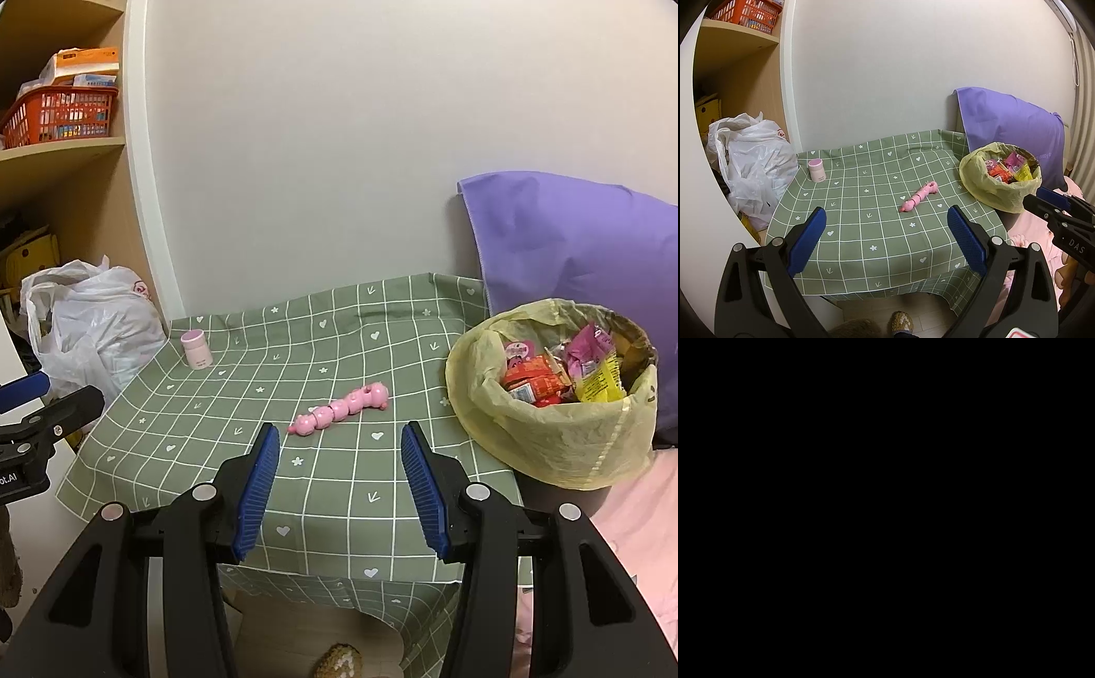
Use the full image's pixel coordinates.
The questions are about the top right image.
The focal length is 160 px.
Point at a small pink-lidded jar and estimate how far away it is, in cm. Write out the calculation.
Pixel: (817, 170)
Opposite edges: (813, 158), (819, 182)
Apparent span = √((819 - 813)² + (182 - 158)²) = 25 px
Real span ≈ 7.9 cm
Depth = focal length · real span / apparent span = 160 · 7.9 / 25 = 50.6 cm
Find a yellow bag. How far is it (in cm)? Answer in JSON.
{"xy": [999, 182], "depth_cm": 32.8}
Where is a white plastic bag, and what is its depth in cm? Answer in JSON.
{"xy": [755, 161], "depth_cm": 27.8}
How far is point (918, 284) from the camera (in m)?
0.443
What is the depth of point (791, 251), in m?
0.062
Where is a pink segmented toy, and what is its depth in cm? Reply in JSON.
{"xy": [918, 196], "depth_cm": 40.3}
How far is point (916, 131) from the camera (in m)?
0.581
